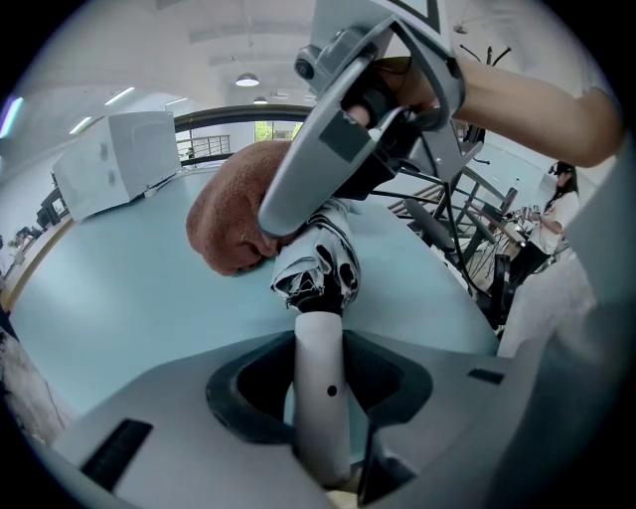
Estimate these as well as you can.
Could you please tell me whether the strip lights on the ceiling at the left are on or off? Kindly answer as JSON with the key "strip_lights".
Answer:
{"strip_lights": "on"}
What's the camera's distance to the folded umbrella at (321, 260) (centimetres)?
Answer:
Approx. 9.5 cm
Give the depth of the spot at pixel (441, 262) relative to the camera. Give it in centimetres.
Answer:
Approx. 20.2 cm
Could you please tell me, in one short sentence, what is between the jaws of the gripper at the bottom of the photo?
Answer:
The white handle of a folded umbrella is between the gripper's jaws.
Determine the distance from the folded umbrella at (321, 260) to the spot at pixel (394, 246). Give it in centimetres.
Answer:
Approx. 17.1 cm
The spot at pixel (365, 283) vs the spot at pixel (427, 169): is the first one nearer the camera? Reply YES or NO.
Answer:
NO
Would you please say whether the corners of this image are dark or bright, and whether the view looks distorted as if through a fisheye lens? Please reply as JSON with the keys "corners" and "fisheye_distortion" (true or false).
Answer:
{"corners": "dark", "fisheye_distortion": true}
